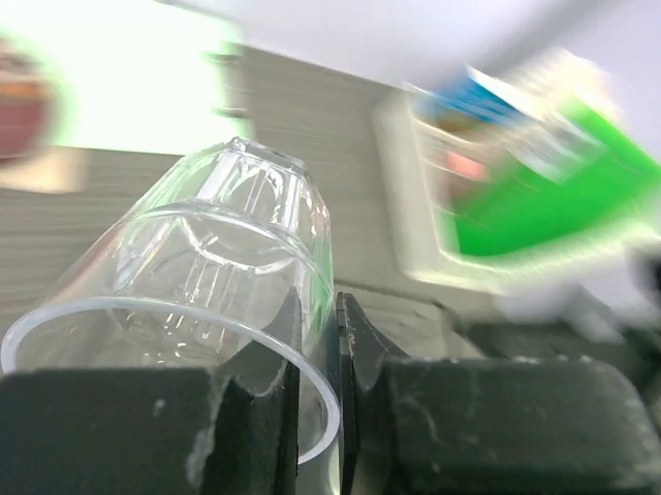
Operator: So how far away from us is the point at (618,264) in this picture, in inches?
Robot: ~25.9 inches
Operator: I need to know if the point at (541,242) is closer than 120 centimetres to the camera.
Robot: Yes
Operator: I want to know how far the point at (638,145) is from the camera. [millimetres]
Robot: ~491 millimetres
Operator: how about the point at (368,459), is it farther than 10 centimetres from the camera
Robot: No
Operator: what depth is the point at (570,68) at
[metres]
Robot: ~0.664 metres
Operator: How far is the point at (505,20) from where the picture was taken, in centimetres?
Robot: ~70.1 centimetres
